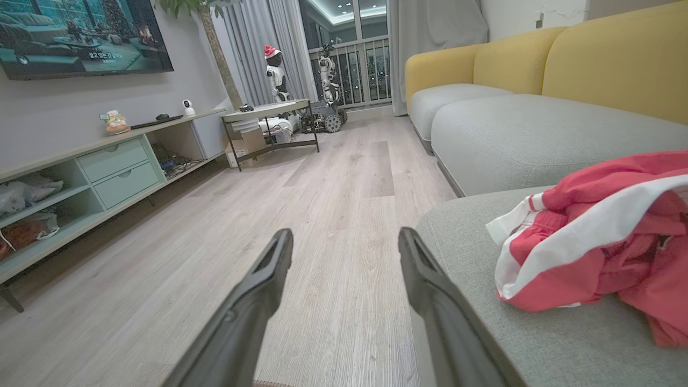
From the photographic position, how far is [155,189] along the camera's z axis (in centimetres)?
165.9

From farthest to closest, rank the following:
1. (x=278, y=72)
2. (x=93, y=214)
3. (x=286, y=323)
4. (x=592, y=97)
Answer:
(x=278, y=72) → (x=93, y=214) → (x=592, y=97) → (x=286, y=323)

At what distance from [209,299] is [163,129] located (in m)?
1.756

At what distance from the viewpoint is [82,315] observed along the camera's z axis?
930 mm

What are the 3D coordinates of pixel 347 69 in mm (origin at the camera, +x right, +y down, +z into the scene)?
(62, -1771, 3764)

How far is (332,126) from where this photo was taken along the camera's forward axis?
318.3 centimetres

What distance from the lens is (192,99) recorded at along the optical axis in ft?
8.258

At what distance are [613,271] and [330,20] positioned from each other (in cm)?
421.4

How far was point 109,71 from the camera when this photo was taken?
5.648 feet

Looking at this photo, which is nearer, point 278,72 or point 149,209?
point 149,209

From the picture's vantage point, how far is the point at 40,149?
1.356 meters

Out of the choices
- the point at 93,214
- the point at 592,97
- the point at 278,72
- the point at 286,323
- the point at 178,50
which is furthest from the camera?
the point at 278,72

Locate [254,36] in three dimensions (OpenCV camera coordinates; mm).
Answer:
(-1112, -1987, 3324)

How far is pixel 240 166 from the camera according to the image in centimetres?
228.1

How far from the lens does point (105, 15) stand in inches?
68.28

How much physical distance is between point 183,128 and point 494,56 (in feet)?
7.996

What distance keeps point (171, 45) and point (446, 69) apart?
2.547 m

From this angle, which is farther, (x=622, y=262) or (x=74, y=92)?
(x=74, y=92)

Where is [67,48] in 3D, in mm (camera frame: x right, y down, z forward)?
(-1616, -859, 1495)

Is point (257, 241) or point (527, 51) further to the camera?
point (527, 51)

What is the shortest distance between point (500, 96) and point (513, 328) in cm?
149.4

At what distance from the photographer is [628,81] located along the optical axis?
90.6cm

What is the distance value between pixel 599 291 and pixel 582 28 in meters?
1.505
